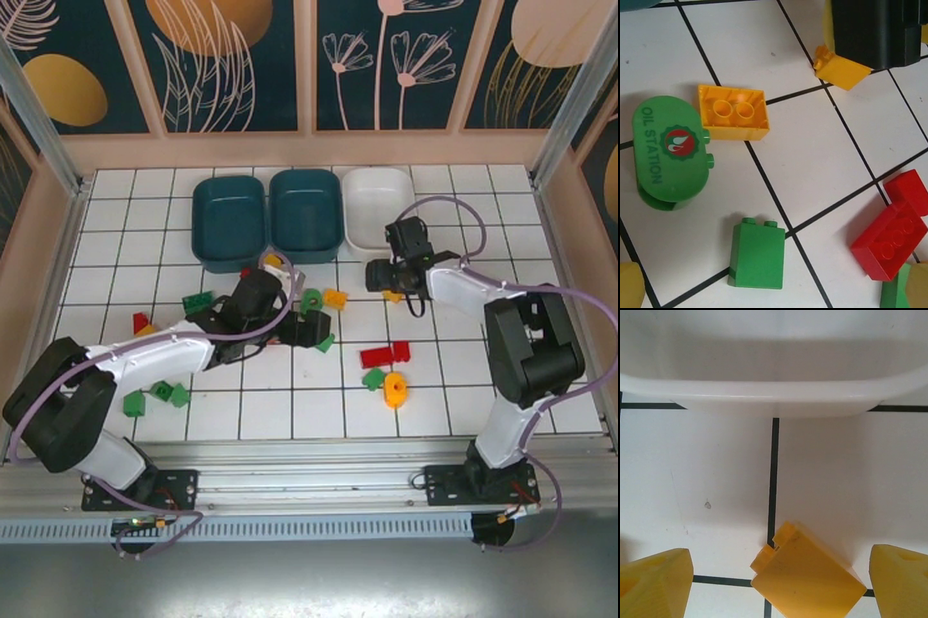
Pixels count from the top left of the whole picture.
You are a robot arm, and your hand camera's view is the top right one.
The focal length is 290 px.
Q: The green brick at pixel x=758, y=253 — how wide is it in reality? Round it. Say it as you would aloud.
A: Three centimetres.
Q: Please report the distance between the lens and the green brick at pixel x=758, y=253. Round it. Say it as you would aloud.
A: Eighteen centimetres.
